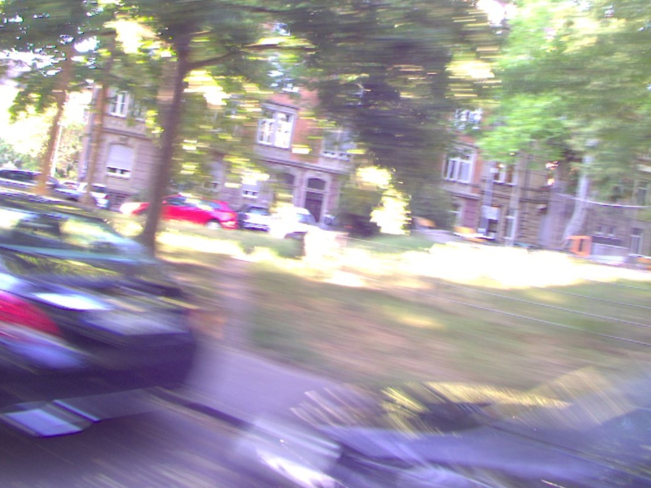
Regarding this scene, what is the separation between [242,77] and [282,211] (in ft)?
24.0

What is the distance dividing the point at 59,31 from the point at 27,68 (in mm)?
826

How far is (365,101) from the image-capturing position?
6972mm

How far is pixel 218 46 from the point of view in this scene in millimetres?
5739

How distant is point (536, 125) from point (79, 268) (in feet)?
79.3

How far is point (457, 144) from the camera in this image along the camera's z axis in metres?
35.9

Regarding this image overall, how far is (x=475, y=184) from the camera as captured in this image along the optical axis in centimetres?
4382

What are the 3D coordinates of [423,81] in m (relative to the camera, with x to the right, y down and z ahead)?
(1.25, -1.99, 7.41)

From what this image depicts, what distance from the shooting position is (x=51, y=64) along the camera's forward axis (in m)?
16.8

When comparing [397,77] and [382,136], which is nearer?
[382,136]

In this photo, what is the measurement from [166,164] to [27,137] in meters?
77.7

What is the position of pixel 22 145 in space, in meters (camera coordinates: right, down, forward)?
(-38.34, -12.11, 76.81)

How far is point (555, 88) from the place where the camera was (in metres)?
5.78

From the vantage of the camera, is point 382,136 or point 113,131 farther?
point 113,131

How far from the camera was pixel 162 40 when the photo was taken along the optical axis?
5.78 m

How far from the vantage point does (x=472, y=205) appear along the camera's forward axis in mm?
43830

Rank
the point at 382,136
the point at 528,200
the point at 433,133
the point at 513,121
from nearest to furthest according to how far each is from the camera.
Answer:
the point at 382,136 < the point at 433,133 < the point at 513,121 < the point at 528,200

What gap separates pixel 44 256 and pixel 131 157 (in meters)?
36.1

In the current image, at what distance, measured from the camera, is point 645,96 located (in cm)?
602

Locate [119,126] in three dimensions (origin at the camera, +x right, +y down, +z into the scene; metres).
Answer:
(-12.78, -7.04, 37.29)

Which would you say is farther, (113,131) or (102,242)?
(113,131)

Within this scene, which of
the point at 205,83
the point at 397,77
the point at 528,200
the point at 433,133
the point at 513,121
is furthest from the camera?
the point at 528,200

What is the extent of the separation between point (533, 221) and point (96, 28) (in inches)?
1691
